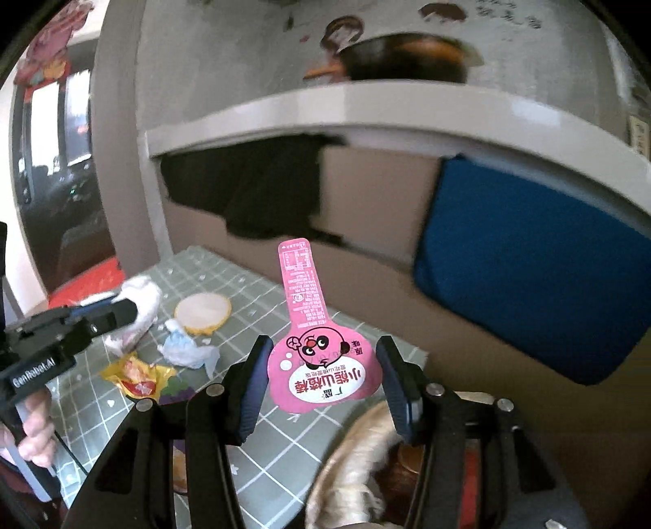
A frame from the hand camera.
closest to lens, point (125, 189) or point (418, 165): point (418, 165)
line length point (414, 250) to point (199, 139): 492 millimeters
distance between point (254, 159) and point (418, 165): 276 millimeters
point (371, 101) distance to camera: 221 millimeters
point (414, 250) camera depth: 301 millimeters
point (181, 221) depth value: 723 millimeters
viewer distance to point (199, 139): 443 millimeters
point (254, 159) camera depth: 388 millimeters
